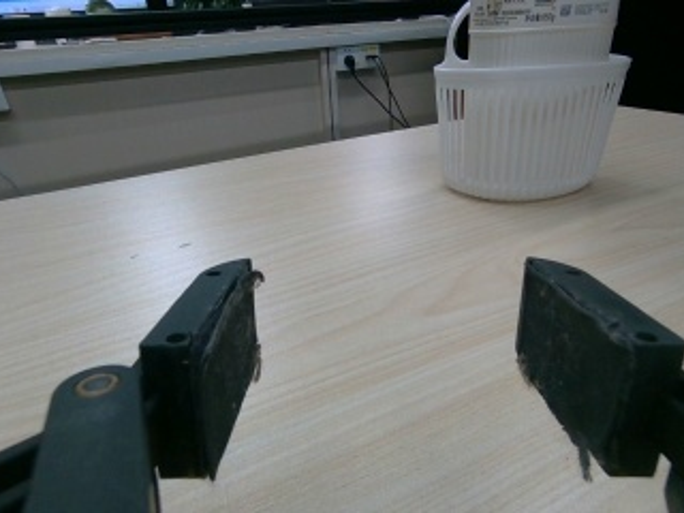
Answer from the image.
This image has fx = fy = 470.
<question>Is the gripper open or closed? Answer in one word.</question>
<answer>Open</answer>
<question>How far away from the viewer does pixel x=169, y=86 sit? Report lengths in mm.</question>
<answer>1468</answer>
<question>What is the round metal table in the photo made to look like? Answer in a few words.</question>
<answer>The tabletop isn't metal; it looks like light wood.</answer>
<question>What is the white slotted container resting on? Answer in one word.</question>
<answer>Table</answer>
